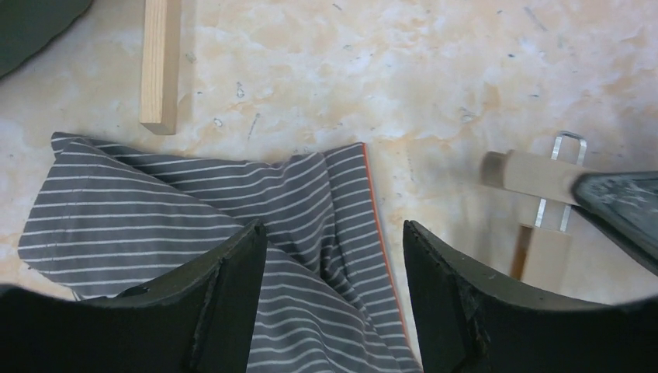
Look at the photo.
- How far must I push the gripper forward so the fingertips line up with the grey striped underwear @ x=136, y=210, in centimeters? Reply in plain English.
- The grey striped underwear @ x=136, y=210 lies ahead of the gripper tips, along the gripper axis, by 1.8 cm.
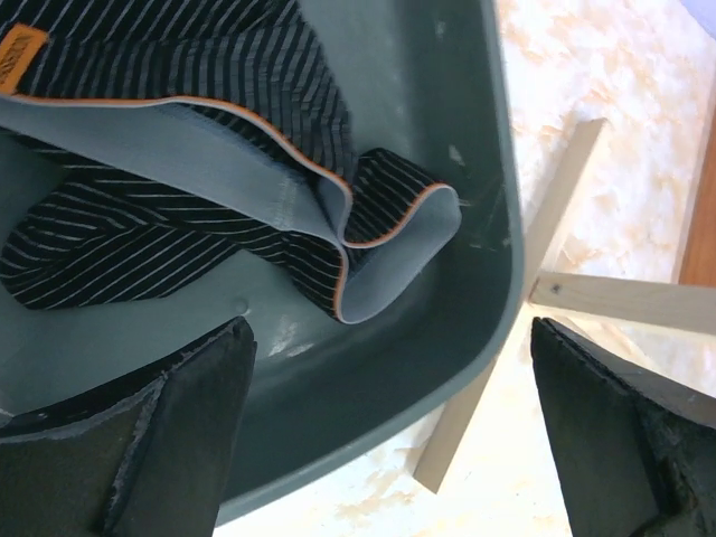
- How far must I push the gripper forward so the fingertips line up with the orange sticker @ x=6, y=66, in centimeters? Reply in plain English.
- The orange sticker @ x=6, y=66 lies ahead of the gripper tips, along the gripper axis, by 6.7 cm.
